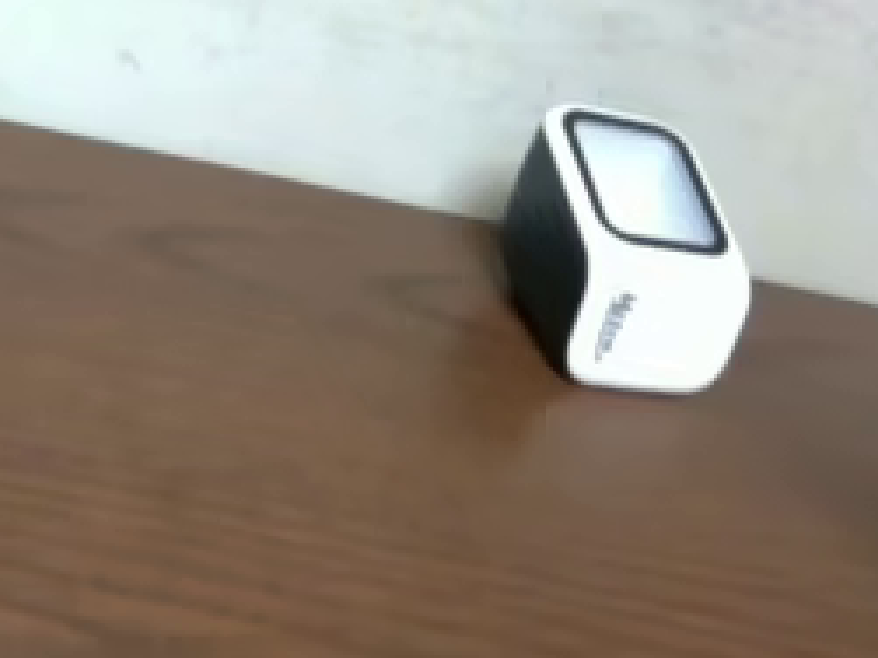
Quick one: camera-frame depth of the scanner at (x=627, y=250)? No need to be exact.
49 cm
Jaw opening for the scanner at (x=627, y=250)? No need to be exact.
11 cm
